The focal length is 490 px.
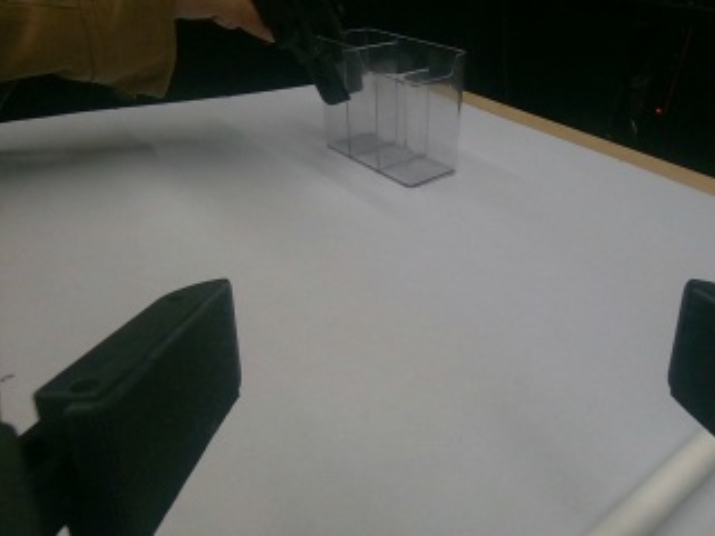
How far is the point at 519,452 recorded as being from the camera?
19.4 cm

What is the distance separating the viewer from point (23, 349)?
0.815 feet

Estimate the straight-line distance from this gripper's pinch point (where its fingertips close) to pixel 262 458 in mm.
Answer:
122

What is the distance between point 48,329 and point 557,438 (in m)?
0.25

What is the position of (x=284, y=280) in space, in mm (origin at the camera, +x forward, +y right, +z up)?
(297, -43, -7)

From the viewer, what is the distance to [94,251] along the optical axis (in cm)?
32.2

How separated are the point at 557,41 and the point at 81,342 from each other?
5.248 ft

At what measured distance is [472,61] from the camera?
1.47 metres

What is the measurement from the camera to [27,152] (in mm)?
459

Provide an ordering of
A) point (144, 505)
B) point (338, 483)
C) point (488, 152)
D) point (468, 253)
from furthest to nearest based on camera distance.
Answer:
point (488, 152) → point (468, 253) → point (338, 483) → point (144, 505)

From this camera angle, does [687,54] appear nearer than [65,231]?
No

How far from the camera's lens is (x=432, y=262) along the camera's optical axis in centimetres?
31.3

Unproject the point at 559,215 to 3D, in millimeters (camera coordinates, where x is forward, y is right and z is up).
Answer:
(366, 158, 41)

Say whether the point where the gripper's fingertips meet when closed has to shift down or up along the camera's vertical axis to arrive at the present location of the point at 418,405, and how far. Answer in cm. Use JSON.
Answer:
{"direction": "down", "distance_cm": 5.5}

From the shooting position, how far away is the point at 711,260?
0.31 m

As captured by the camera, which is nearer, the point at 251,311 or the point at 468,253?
the point at 251,311

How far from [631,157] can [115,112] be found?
1.887 ft

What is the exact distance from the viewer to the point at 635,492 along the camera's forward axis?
0.576 feet

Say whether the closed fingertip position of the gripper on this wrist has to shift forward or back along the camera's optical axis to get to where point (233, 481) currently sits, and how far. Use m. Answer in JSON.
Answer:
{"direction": "forward", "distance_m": 0.076}

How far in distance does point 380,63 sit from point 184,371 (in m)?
0.37

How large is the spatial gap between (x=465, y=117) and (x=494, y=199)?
22.4cm

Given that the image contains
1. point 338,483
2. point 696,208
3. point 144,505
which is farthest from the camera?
point 696,208

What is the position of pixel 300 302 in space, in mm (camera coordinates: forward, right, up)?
(278, -31, -20)

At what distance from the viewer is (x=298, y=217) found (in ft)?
1.19

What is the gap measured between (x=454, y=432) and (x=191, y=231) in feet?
0.76

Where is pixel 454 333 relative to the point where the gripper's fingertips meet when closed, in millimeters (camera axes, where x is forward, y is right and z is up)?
(144, 33, -29)

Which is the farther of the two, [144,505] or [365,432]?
[365,432]
